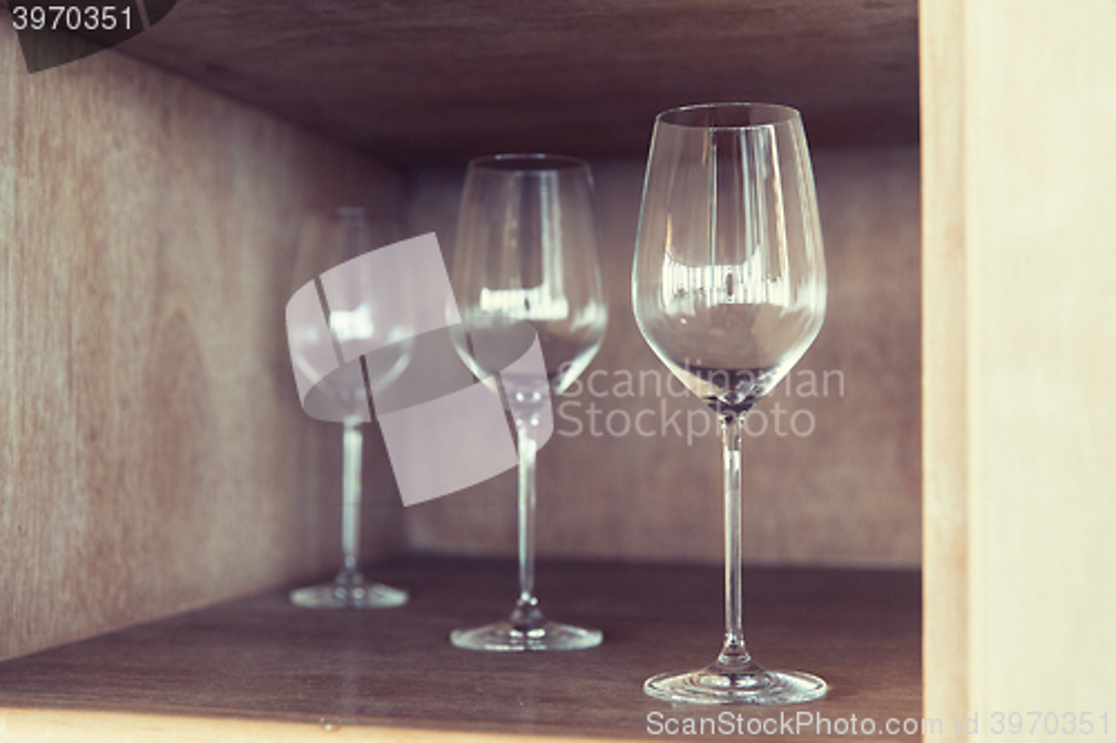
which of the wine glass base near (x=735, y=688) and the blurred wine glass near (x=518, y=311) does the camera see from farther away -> the blurred wine glass
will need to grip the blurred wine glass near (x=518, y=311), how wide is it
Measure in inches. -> 2.5 inches
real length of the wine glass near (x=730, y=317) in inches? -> 8.8 inches
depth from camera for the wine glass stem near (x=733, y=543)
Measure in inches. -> 25.9 inches
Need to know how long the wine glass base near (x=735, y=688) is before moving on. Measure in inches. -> 2.7 inches
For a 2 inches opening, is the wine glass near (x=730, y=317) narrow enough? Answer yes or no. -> no
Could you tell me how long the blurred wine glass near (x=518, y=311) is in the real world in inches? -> 8.9 inches
